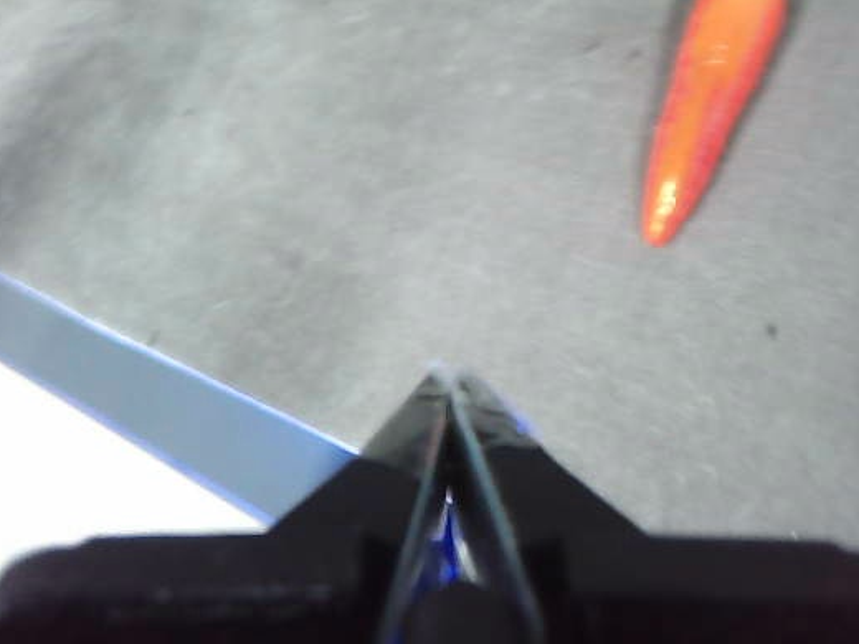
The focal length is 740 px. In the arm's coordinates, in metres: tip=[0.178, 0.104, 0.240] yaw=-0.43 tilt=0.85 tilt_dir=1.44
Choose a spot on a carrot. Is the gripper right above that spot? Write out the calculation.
Carrot: at (737, 17)
Where the gripper would land: (605, 510)
Offset right in the image ~ 0.085 m
Offset up in the image ~ 0.216 m
Image right, in the arm's axes = (cos(yaw), sin(yaw)) = (cos(-0.43), sin(-0.43)) = (0.909, -0.417)
Image up, in the arm's axes = (-sin(yaw), cos(yaw)) = (0.417, 0.909)
Move = offset right * image right + offset up * image up = 0.085 * (0.909, -0.417) + 0.216 * (0.417, 0.909) = (0.167, 0.161) m
Target = tip + move = (0.178, 0.104) + (0.167, 0.161) = (0.345, 0.265) m
Distance to move = sqrt(0.167**2 + 0.161**2) = 0.232 m
Lined up (within 0.02 m)? 0.232 >= 0.02, so no
